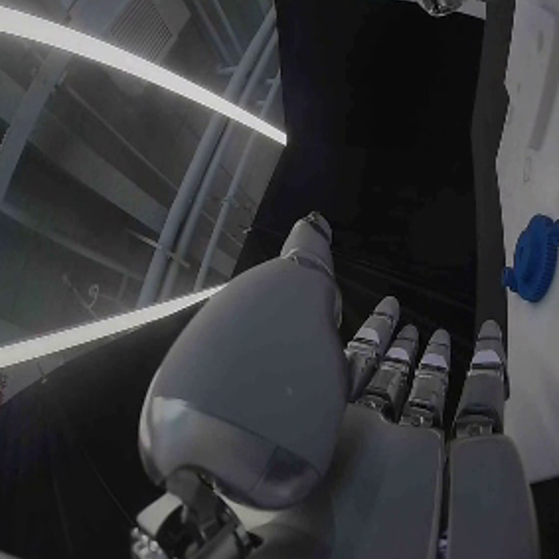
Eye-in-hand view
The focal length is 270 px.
Tell me how far it is between the point at (125, 159) and the point at (137, 319). (Unit: feet)
Answer: approx. 4 feet
Work out which of the point at (125, 159) and the point at (137, 319) is closer to the camera.
Answer: the point at (137, 319)
Of the point at (64, 228) and the point at (101, 269), which one is farther from the camera?
Answer: the point at (101, 269)
the camera and the point at (103, 6) more than 10 feet apart? Return a boolean.
Answer: false
What's the depth to the point at (137, 93), in feet?
Answer: approx. 6 feet
Determine whether the point at (532, 269) is positioned at a distance of less than 0.21 feet from the camera. Return a boolean.
Answer: false
Please give distance of the point at (101, 269) from the point at (103, 6). (Unit: feet)
Answer: approx. 6 feet
The point at (137, 93) from the point at (64, 228), distance, in feet?
Answer: approx. 3 feet
